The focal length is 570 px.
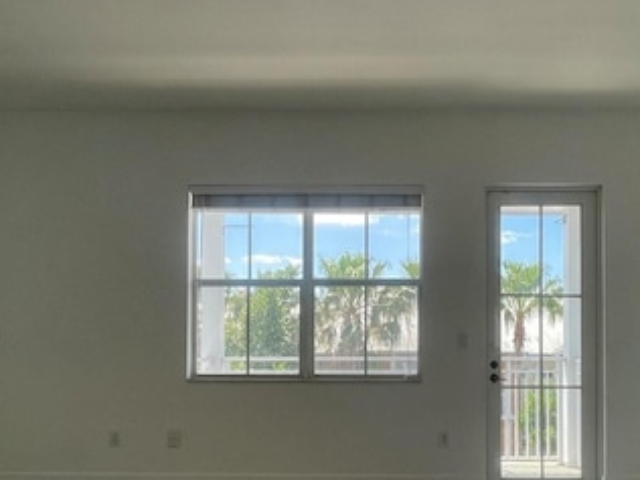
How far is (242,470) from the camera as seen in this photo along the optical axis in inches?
170

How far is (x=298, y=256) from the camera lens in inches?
185

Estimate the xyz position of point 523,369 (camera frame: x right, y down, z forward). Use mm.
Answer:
(1636, 1038, 4294)

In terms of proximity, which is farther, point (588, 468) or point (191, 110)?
point (191, 110)

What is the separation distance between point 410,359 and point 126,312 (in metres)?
2.28

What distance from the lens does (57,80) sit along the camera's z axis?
175 inches

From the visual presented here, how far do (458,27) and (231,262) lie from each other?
2.46 metres

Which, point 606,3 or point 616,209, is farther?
point 616,209

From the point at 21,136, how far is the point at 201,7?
7.95 ft

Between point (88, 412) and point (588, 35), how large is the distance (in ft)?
14.4

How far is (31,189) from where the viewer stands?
16.3 ft

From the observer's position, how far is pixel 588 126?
177 inches

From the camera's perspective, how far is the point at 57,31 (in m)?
3.79

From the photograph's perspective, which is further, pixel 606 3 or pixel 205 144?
pixel 205 144

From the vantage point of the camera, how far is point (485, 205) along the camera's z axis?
4.47 meters

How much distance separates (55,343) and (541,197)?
4040mm

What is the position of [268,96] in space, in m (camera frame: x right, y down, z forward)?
(-0.35, -1.01, 4.52)

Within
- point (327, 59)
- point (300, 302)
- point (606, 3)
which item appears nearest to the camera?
point (606, 3)

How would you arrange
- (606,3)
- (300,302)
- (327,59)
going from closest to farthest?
1. (606,3)
2. (327,59)
3. (300,302)

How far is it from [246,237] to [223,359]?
3.29 ft

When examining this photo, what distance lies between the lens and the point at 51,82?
4500mm

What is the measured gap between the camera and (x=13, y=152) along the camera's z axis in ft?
16.5

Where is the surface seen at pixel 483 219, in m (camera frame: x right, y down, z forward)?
(1.29, -0.14, 4.44)
